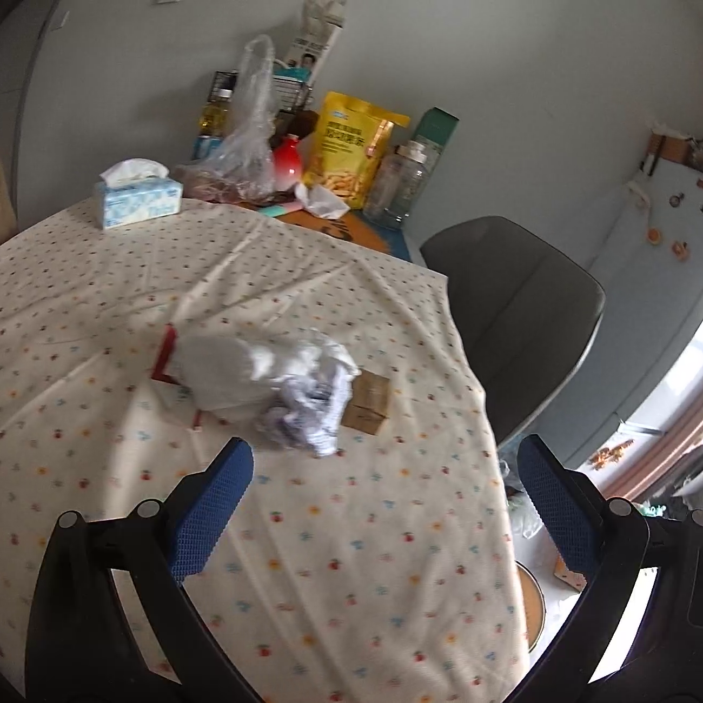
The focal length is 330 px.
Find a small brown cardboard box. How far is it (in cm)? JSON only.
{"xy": [366, 403], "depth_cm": 25.2}
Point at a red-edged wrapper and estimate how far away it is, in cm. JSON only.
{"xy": [163, 357], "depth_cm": 20.8}
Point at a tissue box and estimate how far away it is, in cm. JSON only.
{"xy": [138, 198], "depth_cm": 35.1}
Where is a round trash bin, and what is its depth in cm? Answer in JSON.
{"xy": [532, 609], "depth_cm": 45.9}
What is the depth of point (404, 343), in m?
0.389
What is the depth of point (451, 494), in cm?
24.1
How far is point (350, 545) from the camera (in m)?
0.181
